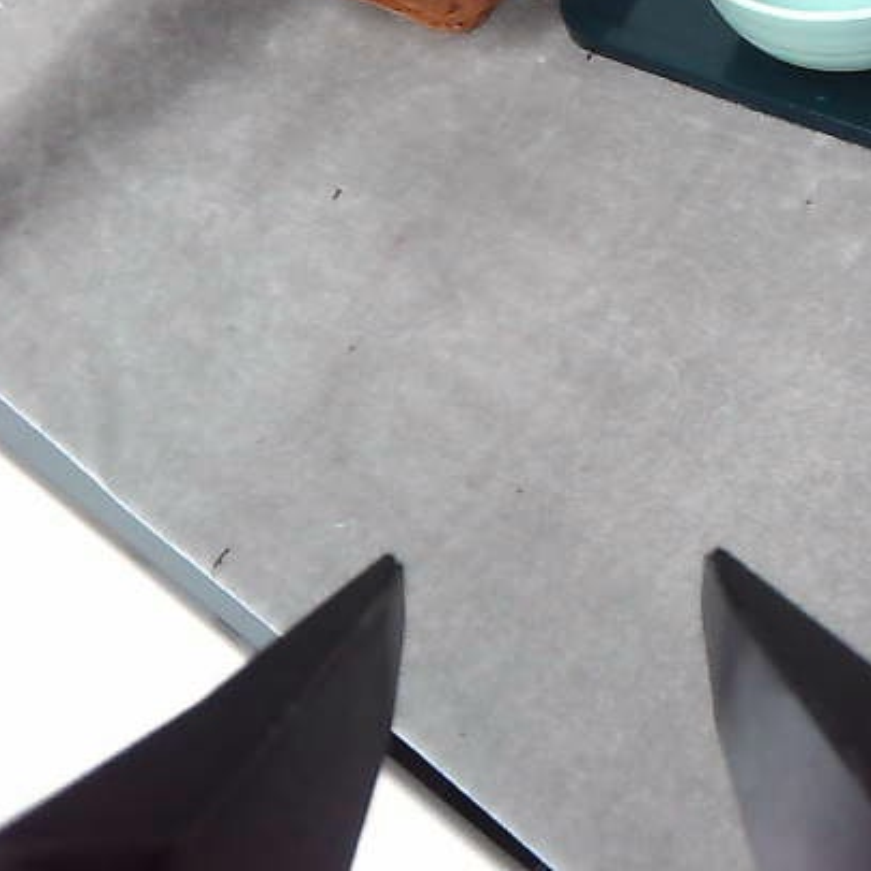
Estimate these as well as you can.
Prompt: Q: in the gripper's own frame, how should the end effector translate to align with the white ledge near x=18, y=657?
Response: Left: 20 centimetres / down: 17 centimetres

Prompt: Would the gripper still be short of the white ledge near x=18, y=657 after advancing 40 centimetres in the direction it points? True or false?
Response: False

